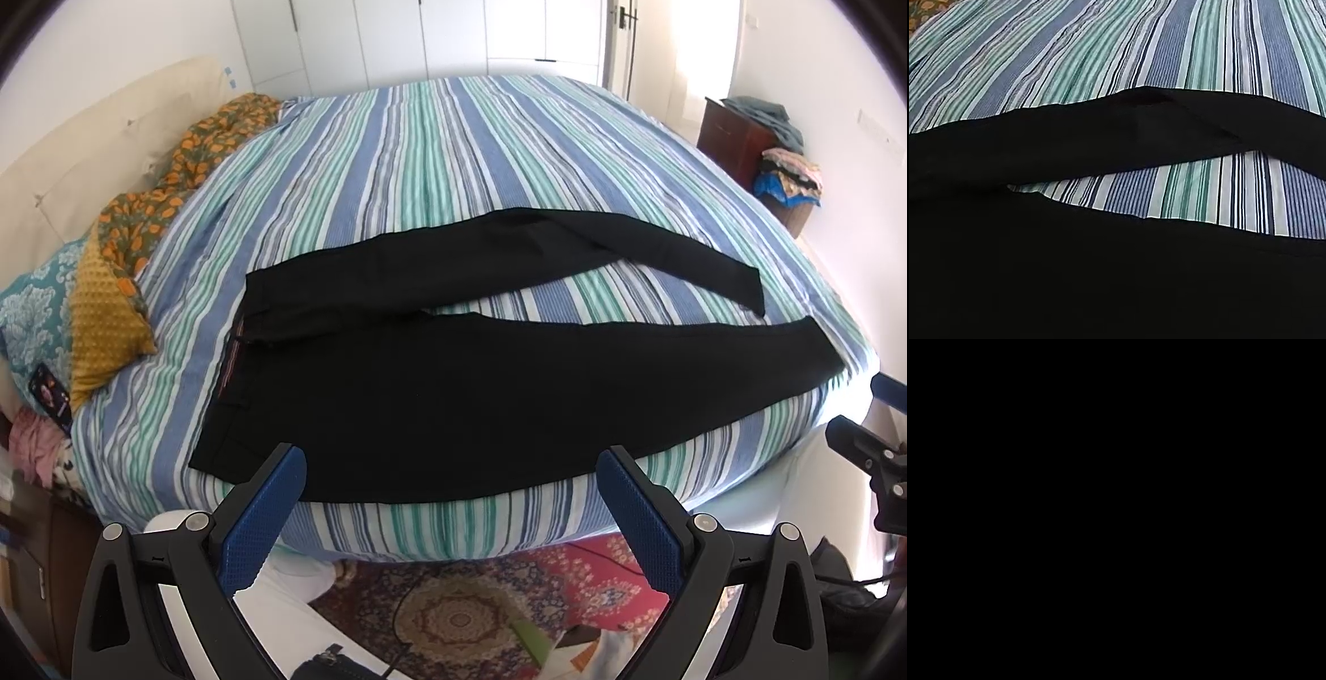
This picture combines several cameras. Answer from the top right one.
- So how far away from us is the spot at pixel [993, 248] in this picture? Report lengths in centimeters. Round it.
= 44
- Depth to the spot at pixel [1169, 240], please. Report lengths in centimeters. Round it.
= 39
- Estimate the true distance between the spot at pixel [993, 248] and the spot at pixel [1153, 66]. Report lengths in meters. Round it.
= 0.43
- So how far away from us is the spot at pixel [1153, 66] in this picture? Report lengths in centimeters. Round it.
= 70
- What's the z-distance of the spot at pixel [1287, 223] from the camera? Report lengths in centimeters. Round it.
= 40
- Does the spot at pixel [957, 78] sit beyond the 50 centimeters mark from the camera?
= Yes.
